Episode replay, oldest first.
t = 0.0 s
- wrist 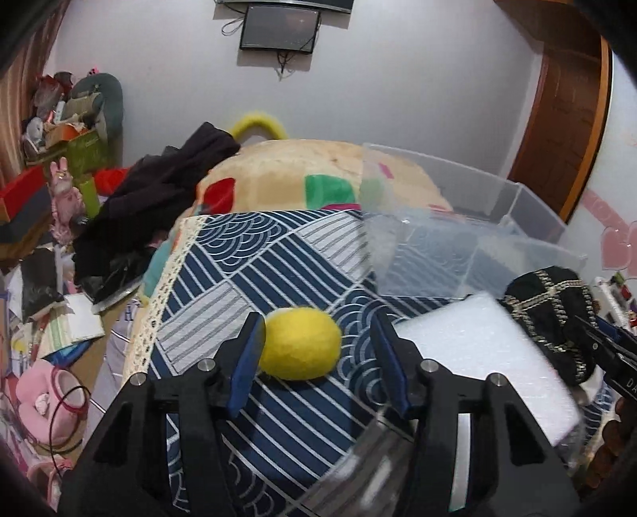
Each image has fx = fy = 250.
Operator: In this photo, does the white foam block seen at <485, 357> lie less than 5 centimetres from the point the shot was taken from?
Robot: No.
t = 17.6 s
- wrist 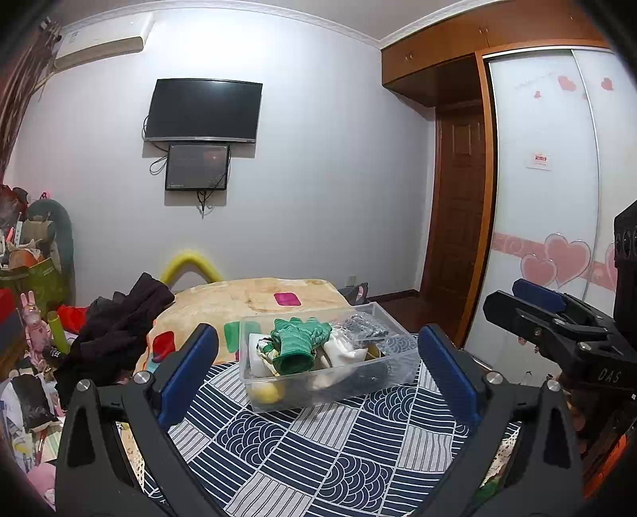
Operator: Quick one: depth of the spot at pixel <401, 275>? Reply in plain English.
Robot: It's 231.5 centimetres away.
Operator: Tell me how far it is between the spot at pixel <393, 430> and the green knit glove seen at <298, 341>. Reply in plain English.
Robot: Close to 18.1 centimetres.
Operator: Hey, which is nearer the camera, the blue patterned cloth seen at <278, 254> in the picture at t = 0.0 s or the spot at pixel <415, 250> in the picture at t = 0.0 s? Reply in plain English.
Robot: The spot at pixel <415, 250> in the picture at t = 0.0 s.
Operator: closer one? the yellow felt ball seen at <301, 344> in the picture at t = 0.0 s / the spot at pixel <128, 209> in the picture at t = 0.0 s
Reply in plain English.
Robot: That's the yellow felt ball seen at <301, 344> in the picture at t = 0.0 s.
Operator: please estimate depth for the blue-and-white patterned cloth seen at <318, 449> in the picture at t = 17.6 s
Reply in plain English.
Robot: The blue-and-white patterned cloth seen at <318, 449> in the picture at t = 17.6 s sits about 23.2 centimetres away.
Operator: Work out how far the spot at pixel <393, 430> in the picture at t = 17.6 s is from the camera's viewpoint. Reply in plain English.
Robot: I'd say 25.4 centimetres.
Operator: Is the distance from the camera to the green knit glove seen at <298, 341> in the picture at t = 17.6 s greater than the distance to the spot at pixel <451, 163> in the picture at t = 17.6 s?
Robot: No.
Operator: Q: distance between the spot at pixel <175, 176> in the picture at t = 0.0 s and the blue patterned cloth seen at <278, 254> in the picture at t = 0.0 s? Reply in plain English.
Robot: My estimate is 54.3 centimetres.
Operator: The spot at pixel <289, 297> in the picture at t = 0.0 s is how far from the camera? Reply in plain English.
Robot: The camera is 17.2 centimetres from the spot at pixel <289, 297> in the picture at t = 0.0 s.
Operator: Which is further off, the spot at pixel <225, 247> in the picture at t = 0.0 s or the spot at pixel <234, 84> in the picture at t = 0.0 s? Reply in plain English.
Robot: That would be the spot at pixel <234, 84> in the picture at t = 0.0 s.
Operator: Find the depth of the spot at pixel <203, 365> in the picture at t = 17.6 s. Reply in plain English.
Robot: Maybe 9.4 centimetres.
